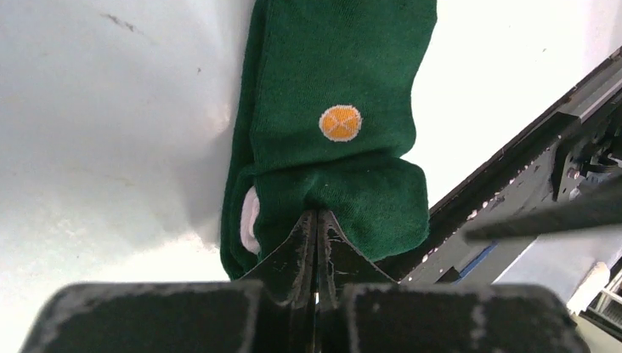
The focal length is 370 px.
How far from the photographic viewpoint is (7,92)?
9.4 cm

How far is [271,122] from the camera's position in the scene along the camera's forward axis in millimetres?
133

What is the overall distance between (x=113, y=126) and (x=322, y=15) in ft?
0.253

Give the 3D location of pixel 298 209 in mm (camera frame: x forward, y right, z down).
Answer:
(140, -5, 13)

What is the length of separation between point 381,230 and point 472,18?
4.66 inches

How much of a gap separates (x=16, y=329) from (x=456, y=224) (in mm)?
252

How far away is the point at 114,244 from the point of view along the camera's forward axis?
0.420 feet

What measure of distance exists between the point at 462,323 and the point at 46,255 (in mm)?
130

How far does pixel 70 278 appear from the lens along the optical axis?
0.410ft

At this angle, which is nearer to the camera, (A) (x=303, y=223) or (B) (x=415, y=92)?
(A) (x=303, y=223)

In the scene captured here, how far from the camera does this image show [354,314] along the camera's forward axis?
0.106 ft

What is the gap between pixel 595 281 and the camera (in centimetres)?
64.6

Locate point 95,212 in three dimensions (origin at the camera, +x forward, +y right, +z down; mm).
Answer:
(120, -70, 12)

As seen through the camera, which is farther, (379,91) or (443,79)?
(443,79)

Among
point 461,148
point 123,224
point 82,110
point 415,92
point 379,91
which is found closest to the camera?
point 82,110

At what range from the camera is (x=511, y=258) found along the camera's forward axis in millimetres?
357

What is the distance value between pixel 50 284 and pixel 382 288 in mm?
130

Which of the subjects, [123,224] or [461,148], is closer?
[123,224]

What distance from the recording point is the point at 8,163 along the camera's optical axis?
0.101 m

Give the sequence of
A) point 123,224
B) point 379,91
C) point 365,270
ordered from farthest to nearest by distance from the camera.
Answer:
point 379,91 → point 123,224 → point 365,270

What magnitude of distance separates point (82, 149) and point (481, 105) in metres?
0.208

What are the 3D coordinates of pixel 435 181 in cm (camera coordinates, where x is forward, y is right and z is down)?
(22.8, 7.8, 0.3)

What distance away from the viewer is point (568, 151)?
31.3 cm
